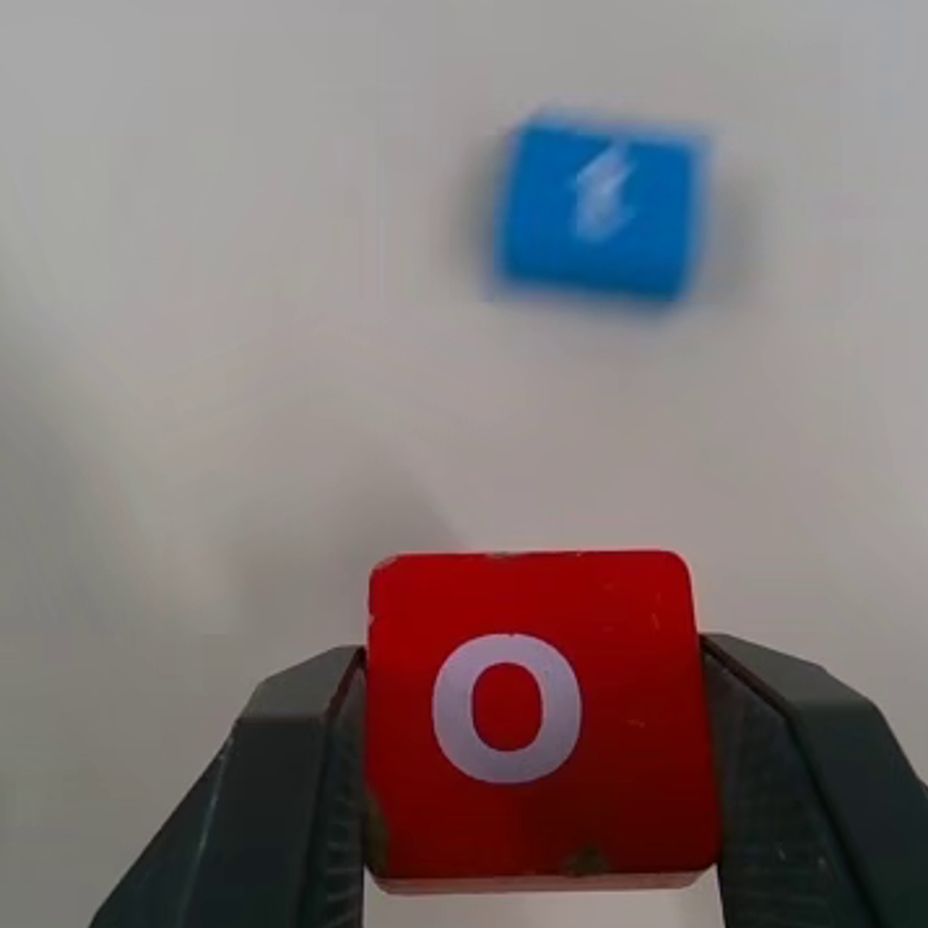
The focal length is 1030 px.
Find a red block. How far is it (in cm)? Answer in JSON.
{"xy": [536, 703], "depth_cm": 9.5}
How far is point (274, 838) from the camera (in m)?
0.067
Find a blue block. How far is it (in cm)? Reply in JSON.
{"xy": [601, 204], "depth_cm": 16.6}
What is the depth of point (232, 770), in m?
0.072
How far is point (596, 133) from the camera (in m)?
0.171
